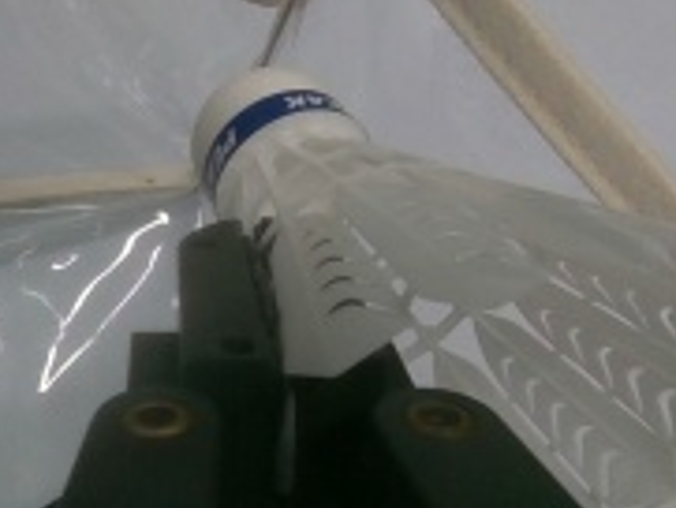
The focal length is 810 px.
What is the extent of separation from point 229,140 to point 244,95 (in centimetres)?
1.3

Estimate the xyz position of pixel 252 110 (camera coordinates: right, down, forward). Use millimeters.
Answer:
(-16, -27, 153)

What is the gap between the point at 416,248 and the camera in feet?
0.344

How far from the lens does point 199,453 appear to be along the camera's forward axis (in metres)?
0.067

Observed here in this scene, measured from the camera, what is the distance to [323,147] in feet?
0.448

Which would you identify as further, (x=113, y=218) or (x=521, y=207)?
(x=113, y=218)

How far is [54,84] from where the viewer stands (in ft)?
0.997

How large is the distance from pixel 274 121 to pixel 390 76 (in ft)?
0.829

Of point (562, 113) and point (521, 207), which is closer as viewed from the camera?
point (521, 207)

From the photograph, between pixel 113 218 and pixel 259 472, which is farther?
pixel 113 218

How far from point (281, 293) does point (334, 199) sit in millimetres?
24

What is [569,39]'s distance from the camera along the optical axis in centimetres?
45.8

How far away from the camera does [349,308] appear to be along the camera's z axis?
91 mm

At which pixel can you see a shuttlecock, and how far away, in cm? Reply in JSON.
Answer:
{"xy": [371, 222], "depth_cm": 11.0}

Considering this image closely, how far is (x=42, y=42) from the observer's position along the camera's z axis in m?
0.306

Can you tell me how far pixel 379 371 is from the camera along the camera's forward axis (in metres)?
0.087

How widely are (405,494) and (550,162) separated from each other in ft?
1.238

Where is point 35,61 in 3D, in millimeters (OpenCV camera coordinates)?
(-118, -76, 302)
